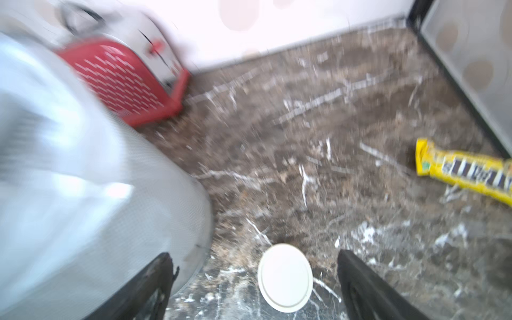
Compared with the fingertips, the candy bar at (465, 175) sits off to the side by 296 mm to the right.
The along-axis distance from the fingertips to the candy bar at (465, 175) works out to 157 mm.
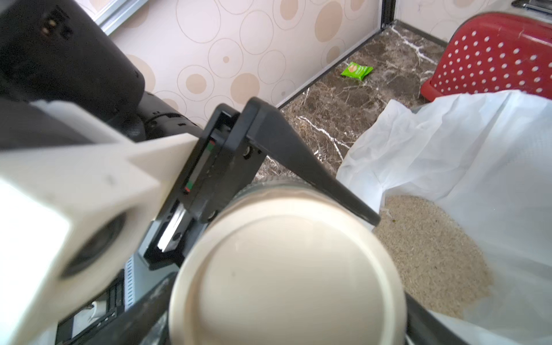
Compared with the fingertips, the white liner at (478, 164) sits off to the side by 260 mm to the right.
The along-axis distance from the fingertips to the white liner at (478, 164) works out to 165 mm.
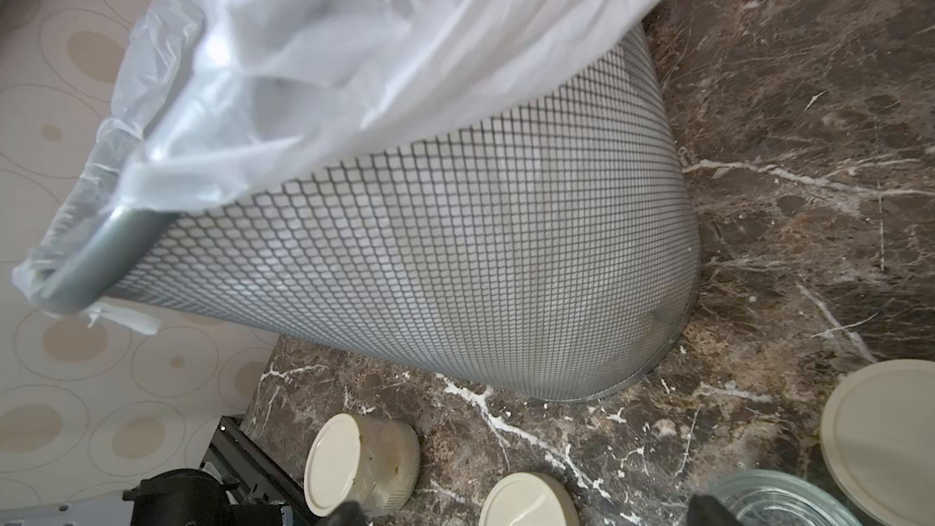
Compared with the fingertips, the lidded jar at (361, 463) sits off to the side by 141 mm to the left.
The along-axis distance from the fingertips to the lidded jar at (361, 463) works out to 172 mm.
